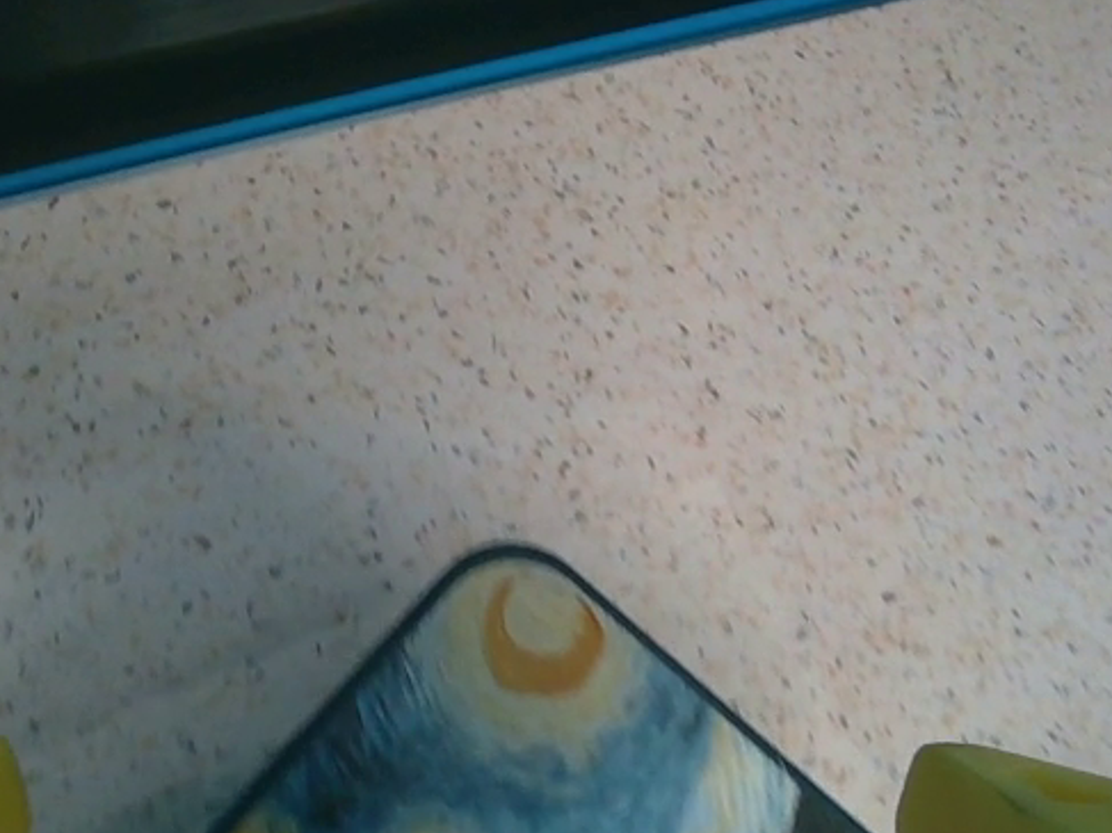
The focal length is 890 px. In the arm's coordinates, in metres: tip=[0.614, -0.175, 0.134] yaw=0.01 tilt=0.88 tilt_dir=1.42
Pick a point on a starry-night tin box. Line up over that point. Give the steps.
Starry-night tin box: pixel (519, 825)
Where the gripper would land: (410, 797)
Error right in the image ≈ 0.017 m
Error up in the image ≈ -0.003 m
Image right, in the arm's axes = (cos(yaw), sin(yaw)) = (cos(0.01), sin(0.01)) = (1.000, 0.010)
Image up, in the arm's axes = (-sin(yaw), cos(yaw)) = (-0.010, 1.000)
Move = error right * image right + error up * image up = 0.017 * (1.000, 0.010) + (-0.003) * (-0.010, 1.000) = (0.017, -0.003) m
Goal = tip + move = (0.614, -0.175) + (0.017, -0.003) = (0.631, -0.178) m
Distance to move = sqrt(0.017^2 + (-0.003)^2) = 0.017 m
Lined up to begin with (within 0.02 m)? 0.017 < 0.02, so yes
